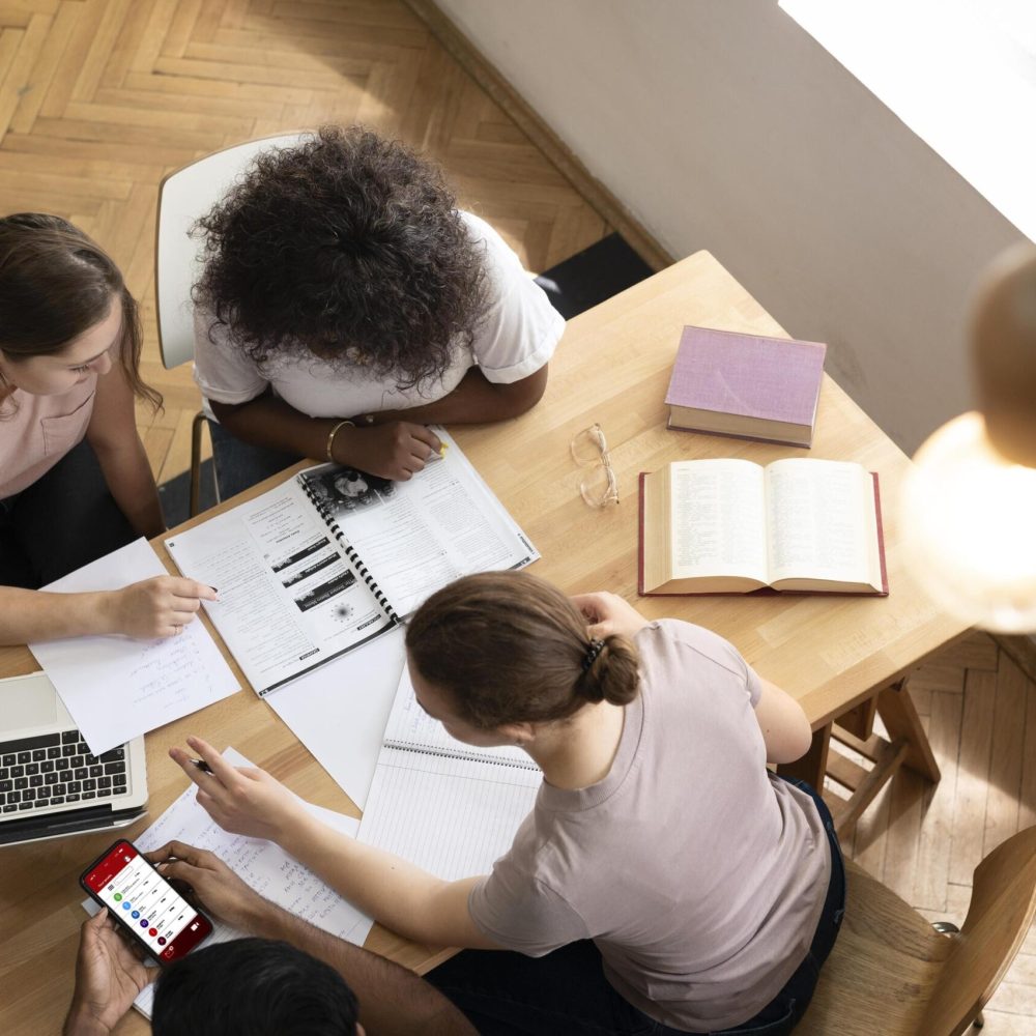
- How far does the open textbook @ 343,558 lie from the point of view of this shot? Answer in m.
- The open textbook @ 343,558 sits about 2.14 m away.
- Depth reading at the lined notebook page @ 443,795? Answer in m.
- That's 1.98 m.
- How wide does the hand have to open to take the smartphone @ 144,902? Answer in m.
- I'd put it at 0.07 m.
- Quick check: width of the lined notebook page @ 443,795? Answer in m.
- I'd estimate 0.18 m.
